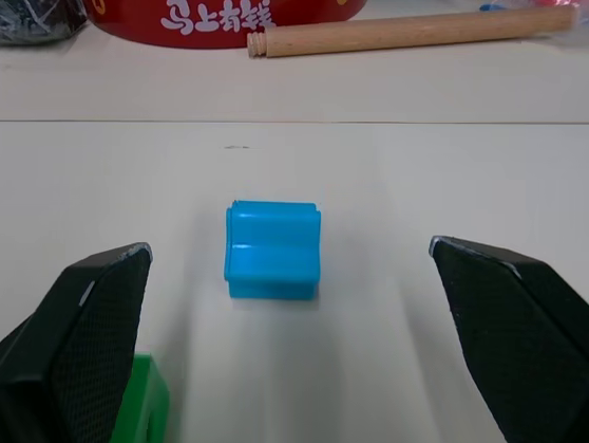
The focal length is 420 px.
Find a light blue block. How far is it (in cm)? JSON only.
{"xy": [272, 248], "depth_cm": 12.5}
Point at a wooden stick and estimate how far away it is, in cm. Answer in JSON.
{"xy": [410, 31], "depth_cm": 23.8}
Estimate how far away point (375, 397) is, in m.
0.115
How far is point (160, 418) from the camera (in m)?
0.106
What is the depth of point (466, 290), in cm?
8.8
